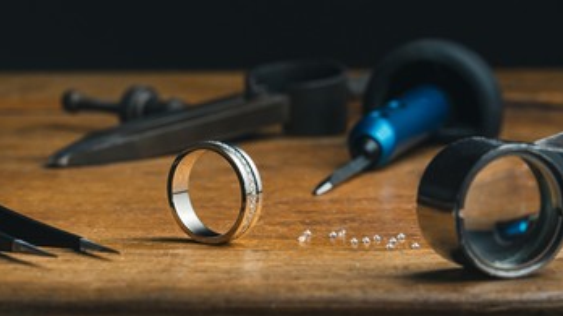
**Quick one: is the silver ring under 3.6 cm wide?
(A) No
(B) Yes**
(B)

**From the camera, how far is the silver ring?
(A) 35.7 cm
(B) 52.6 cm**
(B)

